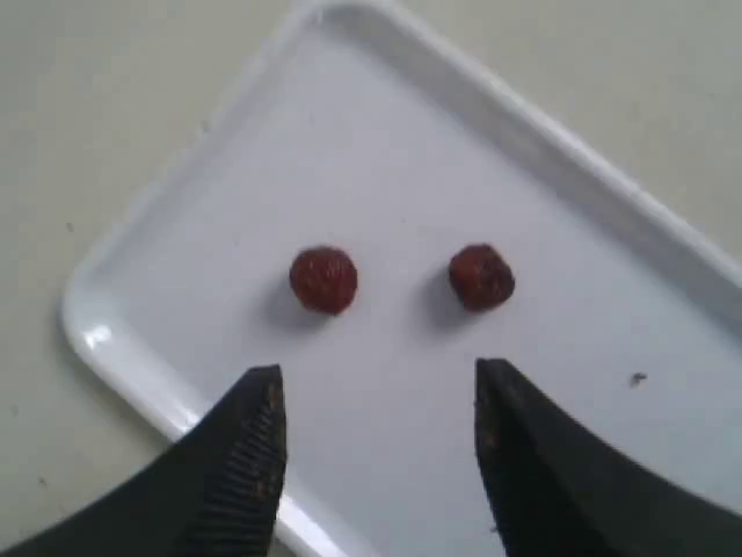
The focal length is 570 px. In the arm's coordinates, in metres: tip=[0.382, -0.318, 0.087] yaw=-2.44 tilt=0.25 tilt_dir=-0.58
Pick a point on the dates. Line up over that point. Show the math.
Dates: pixel (325, 280)
Spot straight below the gripper: (392, 300)
Error right in the image ≈ -0.024 m
Error up in the image ≈ 0.011 m
Image right, in the arm's axes = (cos(yaw), sin(yaw)) = (cos(-2.44), sin(-2.44)) = (-0.764, -0.645)
Image up, in the arm's axes = (-sin(yaw), cos(yaw)) = (0.645, -0.764)
Move = error right × image right + error up × image up = -0.024 × (-0.764, -0.645) + 0.011 × (0.645, -0.764) = (0.025, 0.007) m
Goal = tip + move = (0.382, -0.318) + (0.025, 0.007) = (0.407, -0.311) m
Length of the move = √(0.025² + 0.007²) = 0.026 m
Already lined up (within 0.02 m)? 0.026 ≥ 0.02, so no
